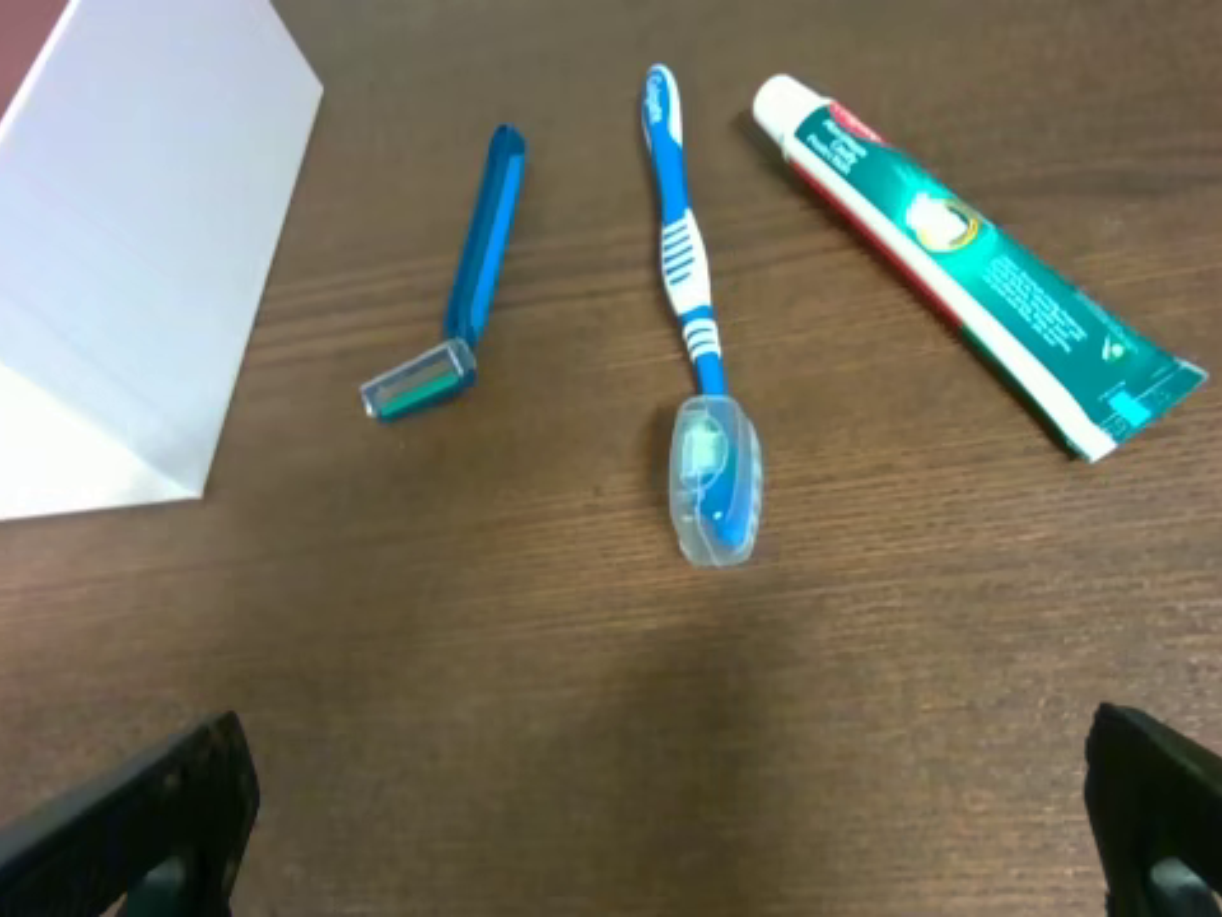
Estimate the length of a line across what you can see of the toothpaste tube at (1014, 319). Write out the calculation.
Real size ≈ 12.5 cm
Endpoints: (782, 150), (1152, 420)
Size in pixels = √((1152 − 782)² + (420 − 150)²) = 458 px
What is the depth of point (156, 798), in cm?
7.7
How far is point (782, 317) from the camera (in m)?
0.231
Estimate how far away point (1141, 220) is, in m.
0.223
